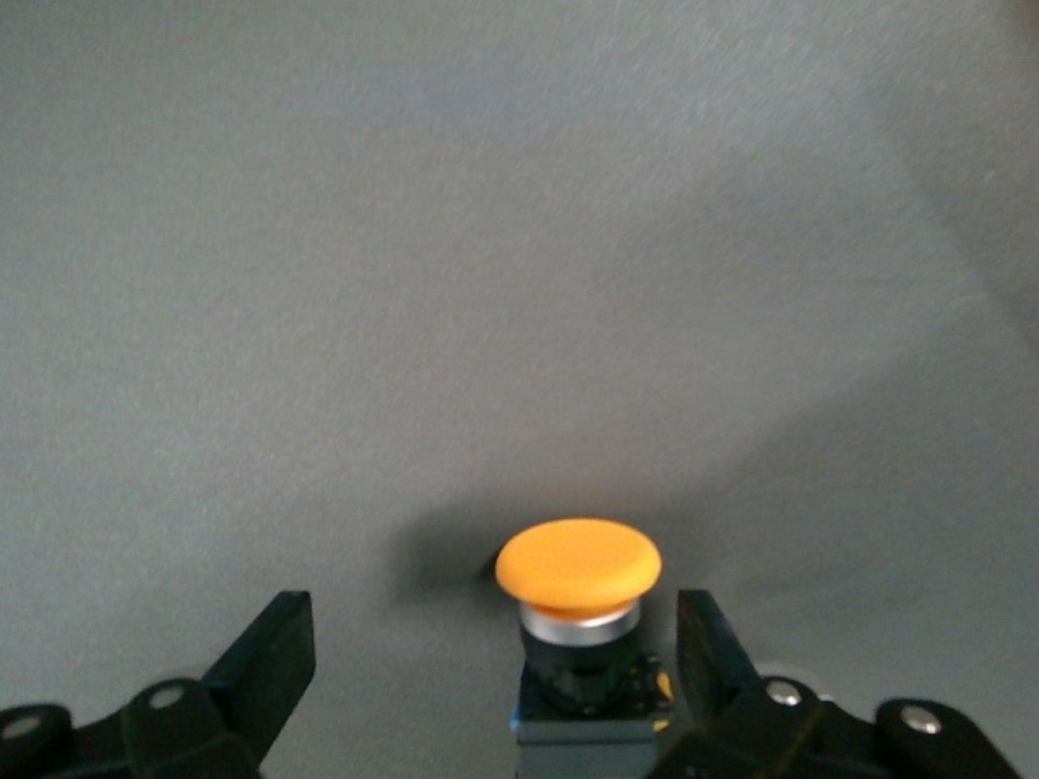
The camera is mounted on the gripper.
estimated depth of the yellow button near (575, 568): 5.7 in.
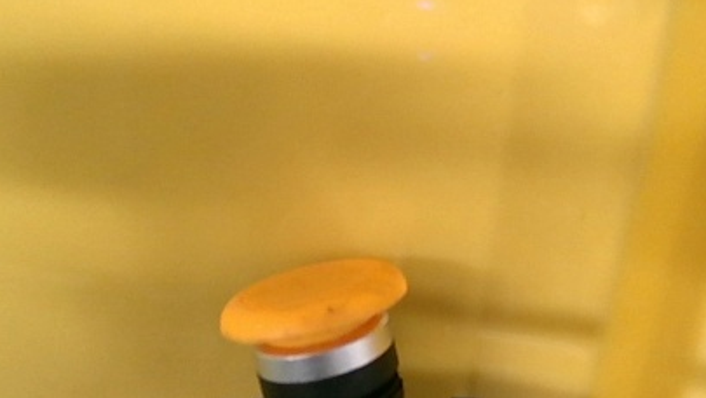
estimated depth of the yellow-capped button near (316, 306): 5.2 in.
